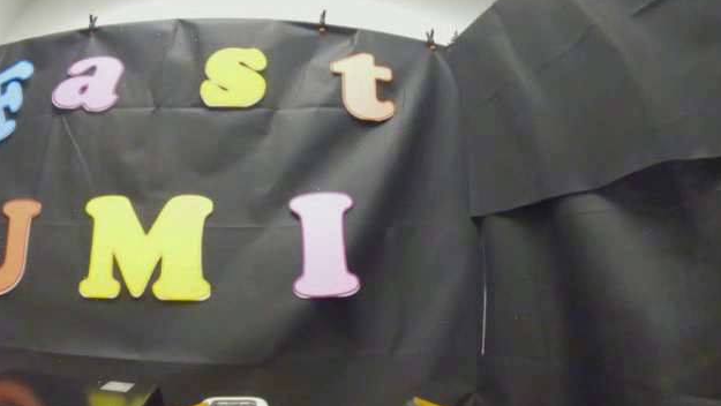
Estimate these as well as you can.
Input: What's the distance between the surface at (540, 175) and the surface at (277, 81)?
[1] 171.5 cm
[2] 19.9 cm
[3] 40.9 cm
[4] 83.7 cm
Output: 4
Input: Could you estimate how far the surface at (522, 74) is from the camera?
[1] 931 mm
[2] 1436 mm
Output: 1
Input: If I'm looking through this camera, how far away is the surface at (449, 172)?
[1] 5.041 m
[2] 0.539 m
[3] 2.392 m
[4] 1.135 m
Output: 4
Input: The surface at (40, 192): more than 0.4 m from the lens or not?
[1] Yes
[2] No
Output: 1
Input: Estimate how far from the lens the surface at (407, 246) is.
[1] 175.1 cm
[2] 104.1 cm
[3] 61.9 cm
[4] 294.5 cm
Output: 2
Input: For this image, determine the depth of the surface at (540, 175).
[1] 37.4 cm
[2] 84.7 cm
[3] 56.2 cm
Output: 2
